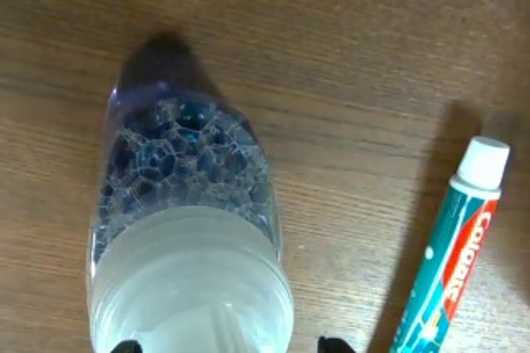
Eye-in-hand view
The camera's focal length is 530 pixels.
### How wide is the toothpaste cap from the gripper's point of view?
I'd say 17 millimeters.

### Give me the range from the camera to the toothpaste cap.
Estimated at 227 millimeters.

